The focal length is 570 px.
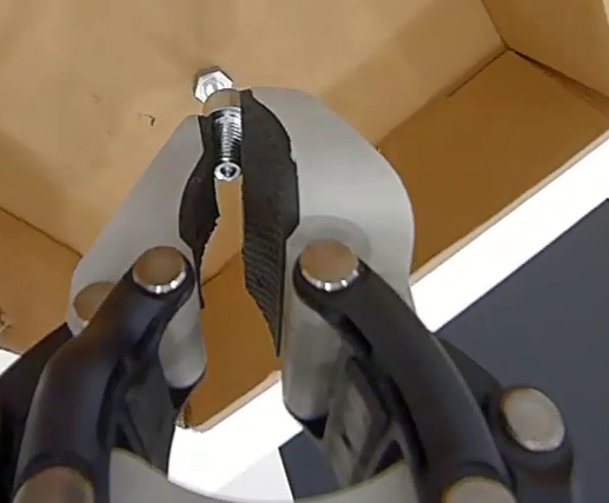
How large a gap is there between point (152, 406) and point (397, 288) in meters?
0.042

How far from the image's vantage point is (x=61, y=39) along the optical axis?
18.0cm

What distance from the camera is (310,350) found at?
0.092m

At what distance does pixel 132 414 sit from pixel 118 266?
0.024 meters

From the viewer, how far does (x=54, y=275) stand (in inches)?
8.89

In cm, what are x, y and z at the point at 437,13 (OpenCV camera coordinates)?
(5.4, -9.7, 22.1)

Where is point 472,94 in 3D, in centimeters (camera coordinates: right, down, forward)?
(7.2, -6.8, 24.4)

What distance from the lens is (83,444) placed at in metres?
0.068

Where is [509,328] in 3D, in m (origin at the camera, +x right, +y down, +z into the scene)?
(0.327, 0.123, 0.978)

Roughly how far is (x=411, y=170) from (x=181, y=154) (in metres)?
0.153

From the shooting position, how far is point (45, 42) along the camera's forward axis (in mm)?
179

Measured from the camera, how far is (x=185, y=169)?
0.355 ft

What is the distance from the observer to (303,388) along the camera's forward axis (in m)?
0.099

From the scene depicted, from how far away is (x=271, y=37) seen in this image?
0.669 feet

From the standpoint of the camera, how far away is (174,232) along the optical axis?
97 millimetres

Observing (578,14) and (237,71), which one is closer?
(578,14)

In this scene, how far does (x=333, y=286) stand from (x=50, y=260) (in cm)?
17.8

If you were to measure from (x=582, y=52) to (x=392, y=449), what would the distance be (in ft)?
0.580

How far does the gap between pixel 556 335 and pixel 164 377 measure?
937mm
